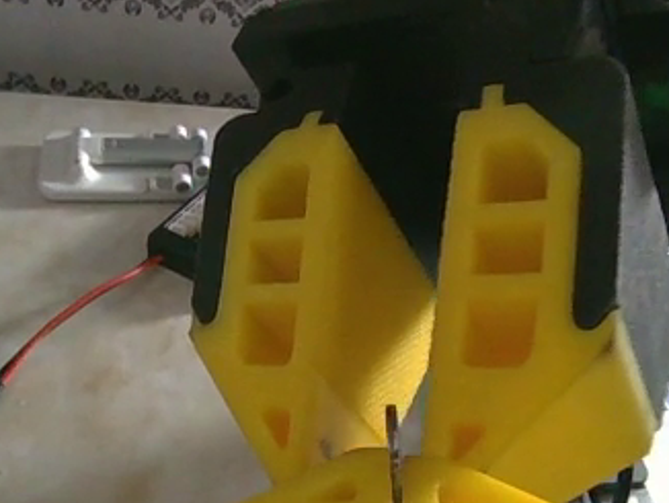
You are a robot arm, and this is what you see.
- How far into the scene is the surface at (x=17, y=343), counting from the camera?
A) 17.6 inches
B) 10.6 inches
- A) 17.6 inches
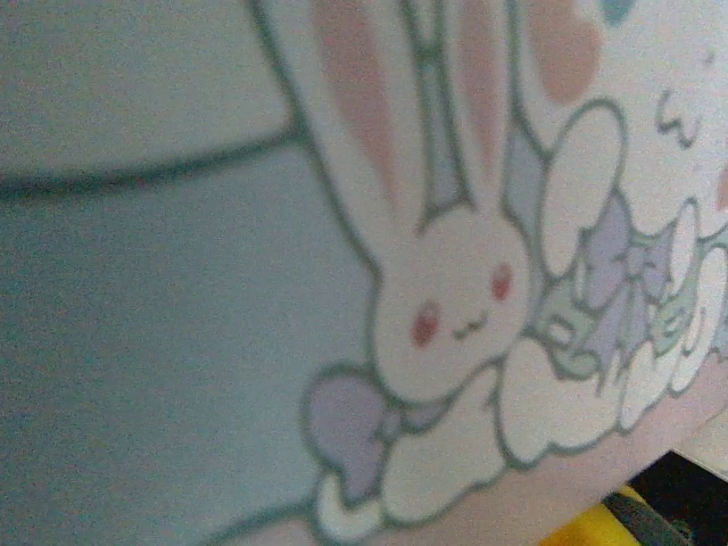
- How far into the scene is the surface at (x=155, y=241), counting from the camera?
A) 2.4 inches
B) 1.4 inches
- B) 1.4 inches
